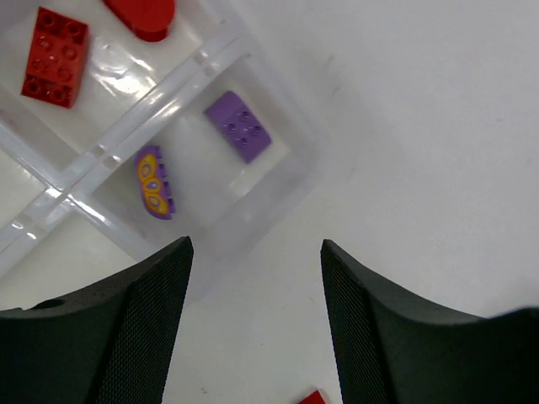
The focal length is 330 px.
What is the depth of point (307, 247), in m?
0.366
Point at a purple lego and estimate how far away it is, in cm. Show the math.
Location: (229, 114)
Endpoints: (218, 100), (261, 152)
Size in pixels = √((261 - 218)² + (152 - 100)²) = 67 px
Actual size ≈ 5.9 cm
Distance = focal length · actual size / size in pixels = 330 · 5.9 / 67 = 29.1 cm
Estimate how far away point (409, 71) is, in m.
0.348
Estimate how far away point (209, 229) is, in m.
0.327
